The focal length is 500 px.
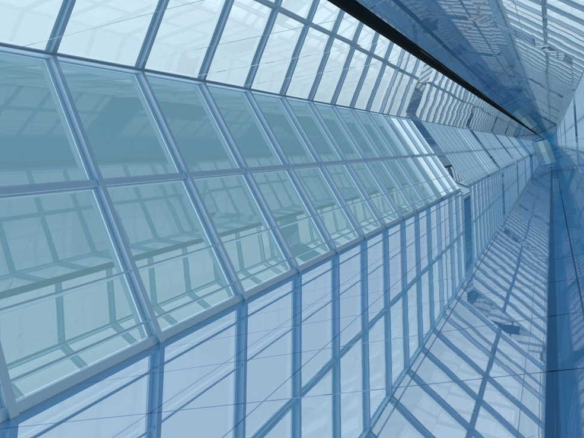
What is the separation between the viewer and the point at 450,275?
20.3 ft

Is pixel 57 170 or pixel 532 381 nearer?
pixel 532 381

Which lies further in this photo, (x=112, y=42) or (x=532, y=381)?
(x=112, y=42)

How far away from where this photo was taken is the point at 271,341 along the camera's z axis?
5.48m

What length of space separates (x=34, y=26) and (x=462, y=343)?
6.07 meters

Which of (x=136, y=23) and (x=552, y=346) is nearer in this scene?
(x=552, y=346)

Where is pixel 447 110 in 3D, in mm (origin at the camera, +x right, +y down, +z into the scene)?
(7777, -5226, 24671)

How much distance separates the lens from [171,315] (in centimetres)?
4857

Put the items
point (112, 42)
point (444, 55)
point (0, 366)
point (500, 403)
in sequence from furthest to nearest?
point (444, 55), point (112, 42), point (0, 366), point (500, 403)

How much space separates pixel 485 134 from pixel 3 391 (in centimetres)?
5887

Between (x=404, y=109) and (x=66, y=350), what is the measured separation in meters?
44.5

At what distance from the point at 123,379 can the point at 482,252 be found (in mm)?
4569

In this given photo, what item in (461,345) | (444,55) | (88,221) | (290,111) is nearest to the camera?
(461,345)

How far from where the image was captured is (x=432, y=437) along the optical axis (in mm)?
2696

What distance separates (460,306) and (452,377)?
1.58 m

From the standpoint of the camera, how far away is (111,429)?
13.8ft

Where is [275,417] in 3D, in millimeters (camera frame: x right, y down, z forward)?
(-98, 1123, 3507)

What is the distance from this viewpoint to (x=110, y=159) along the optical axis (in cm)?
5102

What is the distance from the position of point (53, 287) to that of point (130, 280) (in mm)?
51648

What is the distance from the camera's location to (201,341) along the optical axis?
651 centimetres

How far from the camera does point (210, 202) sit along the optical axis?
43974mm

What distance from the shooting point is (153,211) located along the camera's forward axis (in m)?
48.6

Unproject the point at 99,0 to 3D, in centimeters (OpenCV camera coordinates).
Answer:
(-225, -244, 537)
